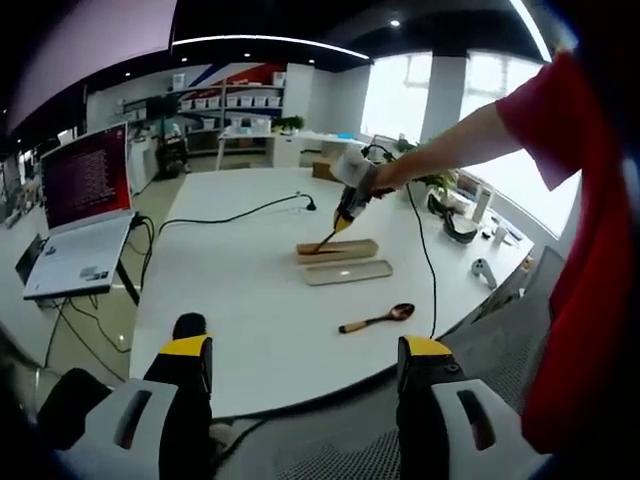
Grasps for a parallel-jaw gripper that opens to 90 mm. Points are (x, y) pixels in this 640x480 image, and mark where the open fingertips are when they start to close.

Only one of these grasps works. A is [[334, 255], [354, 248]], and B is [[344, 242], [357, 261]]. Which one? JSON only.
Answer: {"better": "B", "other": "too_narrow"}

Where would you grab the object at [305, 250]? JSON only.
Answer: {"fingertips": [[330, 240], [345, 260]]}

